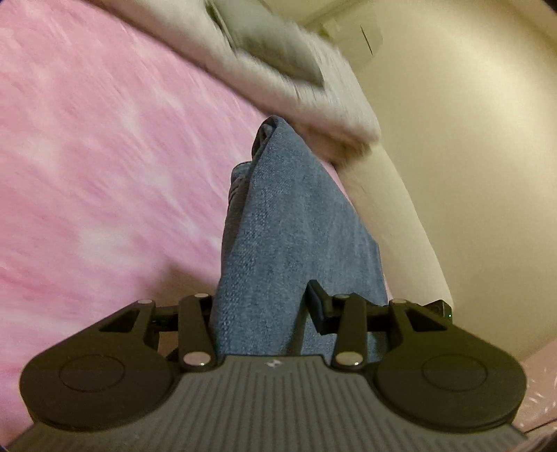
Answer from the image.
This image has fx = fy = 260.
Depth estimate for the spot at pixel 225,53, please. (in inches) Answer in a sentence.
Along the camera's viewing axis, the spot at pixel 225,53 is 21.1 inches out.
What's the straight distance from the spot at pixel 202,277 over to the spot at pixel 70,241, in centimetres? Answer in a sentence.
From the spot at pixel 202,277 to the spot at pixel 70,241 it is 16.0 centimetres.
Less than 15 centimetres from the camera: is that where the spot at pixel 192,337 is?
Yes
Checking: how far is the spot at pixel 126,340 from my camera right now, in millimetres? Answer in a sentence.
The distance from the camera to the spot at pixel 126,340 is 62 millimetres.
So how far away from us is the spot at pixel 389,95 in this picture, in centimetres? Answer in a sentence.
In this image, the depth of the spot at pixel 389,95 is roughly 134.5 centimetres.
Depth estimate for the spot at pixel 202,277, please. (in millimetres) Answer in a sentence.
The depth of the spot at pixel 202,277 is 299 millimetres.
